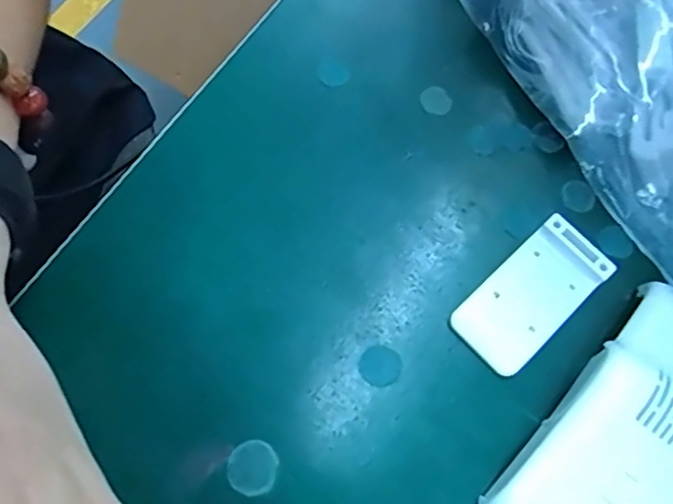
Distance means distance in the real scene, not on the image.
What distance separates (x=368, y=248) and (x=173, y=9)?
0.671 meters

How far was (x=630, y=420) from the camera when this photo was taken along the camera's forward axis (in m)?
0.172

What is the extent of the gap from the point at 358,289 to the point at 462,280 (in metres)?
0.037

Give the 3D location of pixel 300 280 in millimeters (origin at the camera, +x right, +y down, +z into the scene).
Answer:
(-12, 10, 215)

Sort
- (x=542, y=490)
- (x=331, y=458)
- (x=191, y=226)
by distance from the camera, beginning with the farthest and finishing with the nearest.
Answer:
1. (x=191, y=226)
2. (x=331, y=458)
3. (x=542, y=490)

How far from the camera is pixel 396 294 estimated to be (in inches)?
8.46

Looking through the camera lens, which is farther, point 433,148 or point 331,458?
point 433,148

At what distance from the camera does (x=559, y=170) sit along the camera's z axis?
23.7 centimetres

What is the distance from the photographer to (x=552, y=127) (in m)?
0.238

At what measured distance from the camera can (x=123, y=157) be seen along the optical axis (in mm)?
354

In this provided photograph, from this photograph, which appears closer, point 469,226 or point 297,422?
point 297,422

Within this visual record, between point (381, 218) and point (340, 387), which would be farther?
point (381, 218)

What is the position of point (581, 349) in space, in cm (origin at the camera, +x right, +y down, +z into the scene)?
(8.3, 3.3, 21.2)

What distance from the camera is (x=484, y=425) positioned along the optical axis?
7.94 inches

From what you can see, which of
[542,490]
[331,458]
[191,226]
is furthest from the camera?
[191,226]

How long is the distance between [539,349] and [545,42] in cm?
11.6

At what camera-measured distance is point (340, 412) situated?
0.659 feet

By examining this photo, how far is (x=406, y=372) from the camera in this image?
20.7cm

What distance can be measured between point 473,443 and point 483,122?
11.8 centimetres

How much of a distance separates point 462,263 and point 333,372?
0.060 meters

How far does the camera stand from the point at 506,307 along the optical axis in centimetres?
21.3

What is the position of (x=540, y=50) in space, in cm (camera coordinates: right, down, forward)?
(7.8, -7.7, 24.0)
